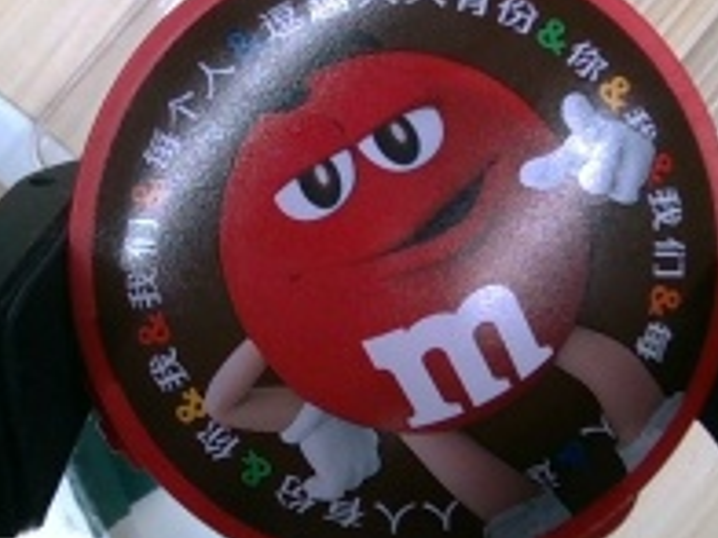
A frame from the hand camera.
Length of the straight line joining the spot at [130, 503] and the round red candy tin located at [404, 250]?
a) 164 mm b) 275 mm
a
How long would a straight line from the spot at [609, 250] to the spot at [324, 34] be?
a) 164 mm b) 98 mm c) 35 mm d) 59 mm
c
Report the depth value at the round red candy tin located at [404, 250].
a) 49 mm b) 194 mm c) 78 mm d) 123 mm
c
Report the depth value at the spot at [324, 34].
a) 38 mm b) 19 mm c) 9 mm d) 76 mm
d
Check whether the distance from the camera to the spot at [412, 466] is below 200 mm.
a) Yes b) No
a
